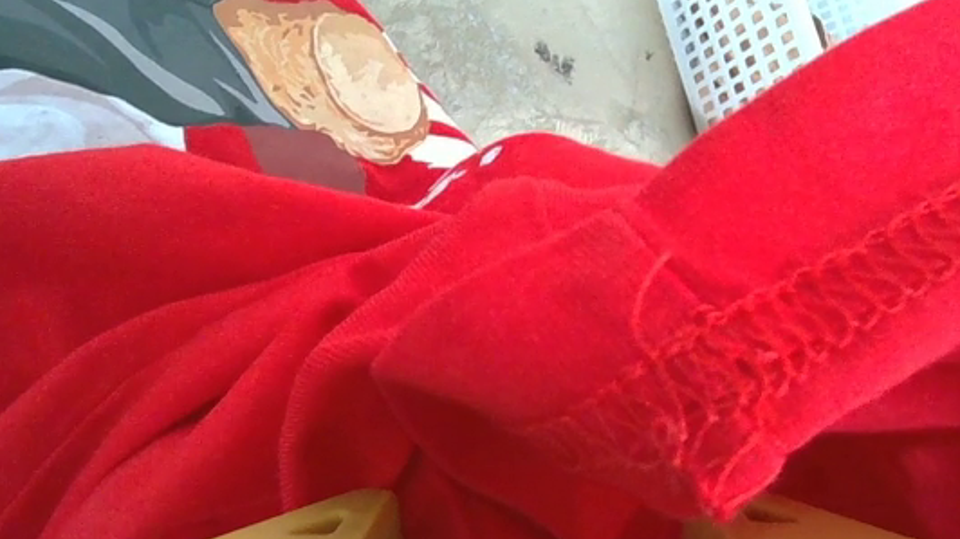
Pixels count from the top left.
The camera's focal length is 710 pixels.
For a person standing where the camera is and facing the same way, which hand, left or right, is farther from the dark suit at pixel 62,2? Right
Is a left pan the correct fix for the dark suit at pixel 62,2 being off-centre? Yes
